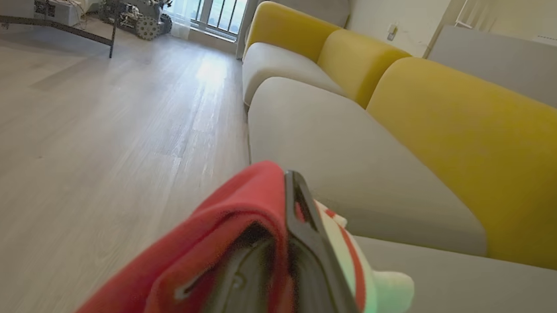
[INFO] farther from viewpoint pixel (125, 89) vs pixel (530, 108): pixel (125, 89)
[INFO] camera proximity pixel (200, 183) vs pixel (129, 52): pixel (200, 183)
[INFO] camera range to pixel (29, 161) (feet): 3.4
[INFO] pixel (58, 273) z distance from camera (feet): 2.4
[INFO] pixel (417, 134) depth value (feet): 4.3
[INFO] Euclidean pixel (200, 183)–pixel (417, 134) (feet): 2.8
